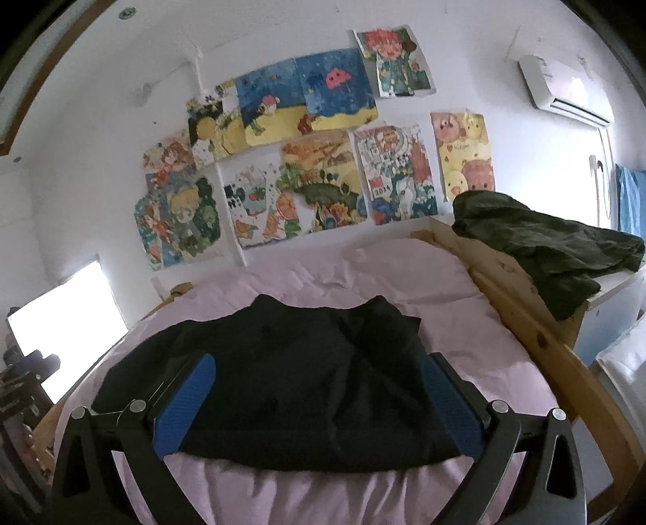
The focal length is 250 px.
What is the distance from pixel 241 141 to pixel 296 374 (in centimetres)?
88.7

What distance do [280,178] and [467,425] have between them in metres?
0.95

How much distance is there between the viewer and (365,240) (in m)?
0.96

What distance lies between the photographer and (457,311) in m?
0.41

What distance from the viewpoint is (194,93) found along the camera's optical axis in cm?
73.8

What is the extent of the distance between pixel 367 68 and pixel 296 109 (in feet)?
1.09

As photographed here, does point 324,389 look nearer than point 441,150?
Yes

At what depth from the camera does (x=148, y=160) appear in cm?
86.0

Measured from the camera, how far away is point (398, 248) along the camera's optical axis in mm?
732

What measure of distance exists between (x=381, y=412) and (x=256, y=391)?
11.9 centimetres

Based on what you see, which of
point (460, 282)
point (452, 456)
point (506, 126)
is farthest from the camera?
point (506, 126)

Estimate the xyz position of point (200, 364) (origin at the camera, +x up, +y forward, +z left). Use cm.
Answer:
(-3.8, 9.6, 5.3)

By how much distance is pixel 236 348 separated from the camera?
0.908 ft

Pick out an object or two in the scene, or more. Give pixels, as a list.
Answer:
- dark green garment (537, 242)
- air conditioner (565, 89)

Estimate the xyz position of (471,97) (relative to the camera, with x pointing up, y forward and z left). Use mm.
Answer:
(749, 669, -630)

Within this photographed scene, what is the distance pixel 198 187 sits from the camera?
2.975ft

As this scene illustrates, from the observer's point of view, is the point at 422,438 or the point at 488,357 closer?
the point at 422,438

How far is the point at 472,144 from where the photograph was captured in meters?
0.75
